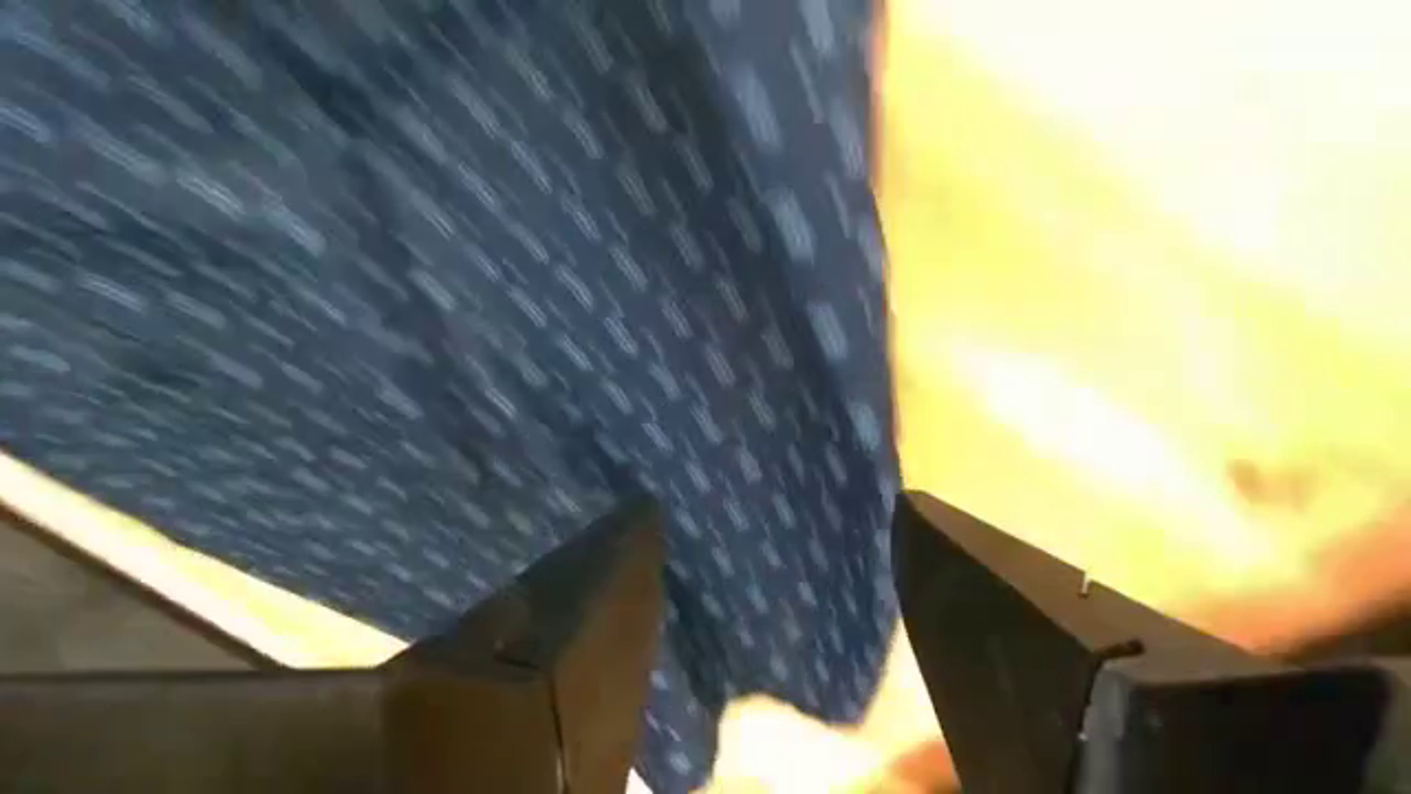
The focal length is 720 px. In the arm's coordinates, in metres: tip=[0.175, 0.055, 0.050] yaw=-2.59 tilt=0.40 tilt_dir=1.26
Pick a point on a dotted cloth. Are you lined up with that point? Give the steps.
Dotted cloth: at (444, 250)
Where the gripper would land: (849, 334)
Gap right in the picture ~ -0.099 m
Gap up in the picture ~ 0.008 m
Picture right, in the arm's axes = (cos(yaw), sin(yaw)) = (cos(-2.59), sin(-2.59)) = (-0.852, -0.524)
Picture up, in the arm's axes = (-sin(yaw), cos(yaw)) = (0.524, -0.852)
Move = gap right * picture right + gap up * picture up = -0.099 * (-0.852, -0.524) + 0.008 * (0.524, -0.852) = (0.089, 0.045) m
New position = tip + move = (0.175, 0.055) + (0.089, 0.045) = (0.264, 0.100) m
Length of the move = sqrt(0.089**2 + 0.045**2) = 0.100 m
Lined up (within 0.02 m)? 0.100 >= 0.02, so no
